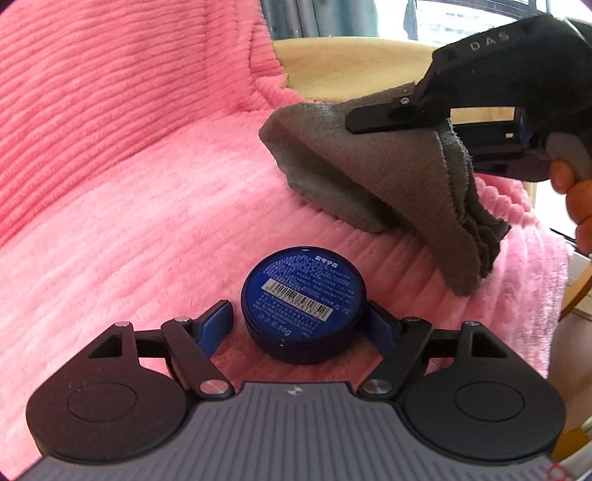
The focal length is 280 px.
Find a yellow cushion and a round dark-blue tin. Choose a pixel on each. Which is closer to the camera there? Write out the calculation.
Yellow cushion: pixel (352, 70), depth ≈ 40.0 cm
Round dark-blue tin: pixel (303, 305), depth ≈ 12.1 cm
Depths: 12.1 < 40.0
Closer: round dark-blue tin
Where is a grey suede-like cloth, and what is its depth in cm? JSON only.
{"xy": [377, 174], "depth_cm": 14.3}
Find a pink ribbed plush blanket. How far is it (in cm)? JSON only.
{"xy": [130, 207], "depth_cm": 25.3}
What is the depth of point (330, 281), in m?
0.131
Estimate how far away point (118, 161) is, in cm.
34.0
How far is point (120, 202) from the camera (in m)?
0.263
